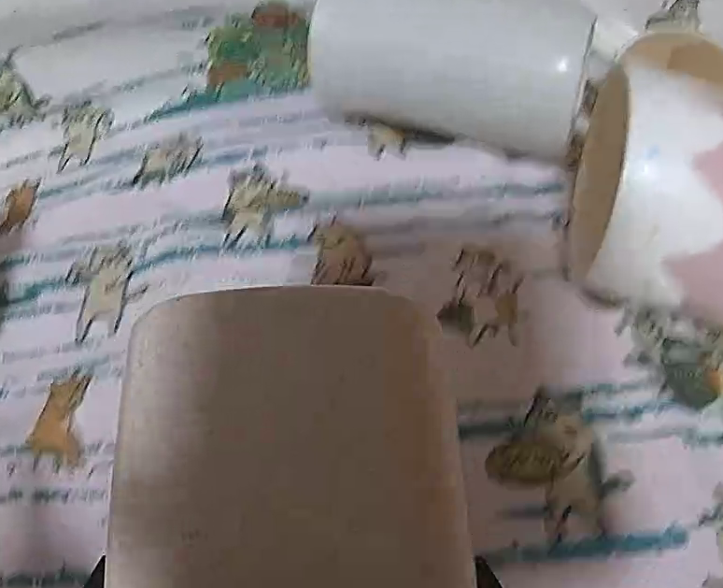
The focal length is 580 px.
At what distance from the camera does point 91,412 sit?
0.645 feet

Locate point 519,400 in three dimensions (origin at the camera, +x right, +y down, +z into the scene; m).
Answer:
(0.054, 0.034, 0.187)

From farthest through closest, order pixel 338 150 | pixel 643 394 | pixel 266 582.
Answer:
pixel 338 150, pixel 643 394, pixel 266 582

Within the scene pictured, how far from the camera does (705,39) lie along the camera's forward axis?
0.208 meters

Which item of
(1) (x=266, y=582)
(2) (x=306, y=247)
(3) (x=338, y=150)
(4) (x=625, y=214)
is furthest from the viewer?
(3) (x=338, y=150)

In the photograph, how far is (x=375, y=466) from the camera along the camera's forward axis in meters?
0.088

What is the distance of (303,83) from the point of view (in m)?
0.314

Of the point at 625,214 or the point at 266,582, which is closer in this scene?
the point at 266,582

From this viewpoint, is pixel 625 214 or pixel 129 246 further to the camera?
pixel 129 246

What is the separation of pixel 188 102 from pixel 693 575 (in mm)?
332

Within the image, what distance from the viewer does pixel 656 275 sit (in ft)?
0.535

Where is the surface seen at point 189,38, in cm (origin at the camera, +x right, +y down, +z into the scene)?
(-8.8, -14.4, 28.4)

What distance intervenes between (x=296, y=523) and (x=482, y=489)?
10.3cm

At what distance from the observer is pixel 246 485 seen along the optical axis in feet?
0.274

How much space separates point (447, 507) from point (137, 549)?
5.1 cm

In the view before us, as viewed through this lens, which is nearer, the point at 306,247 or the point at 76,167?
the point at 306,247

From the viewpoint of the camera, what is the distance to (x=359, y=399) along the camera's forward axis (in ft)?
0.310

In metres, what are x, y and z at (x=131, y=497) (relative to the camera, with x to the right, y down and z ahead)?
(-0.037, 0.032, 0.083)

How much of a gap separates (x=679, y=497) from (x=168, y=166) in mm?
268

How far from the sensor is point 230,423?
0.293 feet

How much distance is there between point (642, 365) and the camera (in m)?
0.191

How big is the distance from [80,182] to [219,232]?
0.339 ft

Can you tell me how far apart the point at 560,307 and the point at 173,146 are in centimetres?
20.8
